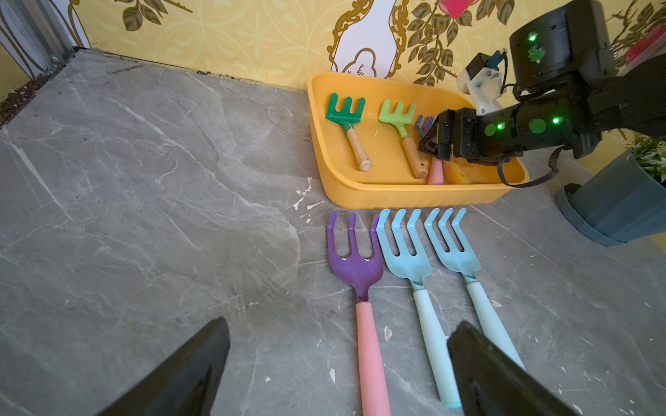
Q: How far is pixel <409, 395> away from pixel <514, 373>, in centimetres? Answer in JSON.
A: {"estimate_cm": 21.5}
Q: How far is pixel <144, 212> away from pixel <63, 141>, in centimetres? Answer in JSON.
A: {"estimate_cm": 14.4}
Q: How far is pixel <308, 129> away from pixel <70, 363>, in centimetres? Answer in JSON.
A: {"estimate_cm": 37.3}
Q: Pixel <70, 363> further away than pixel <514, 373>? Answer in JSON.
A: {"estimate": true}
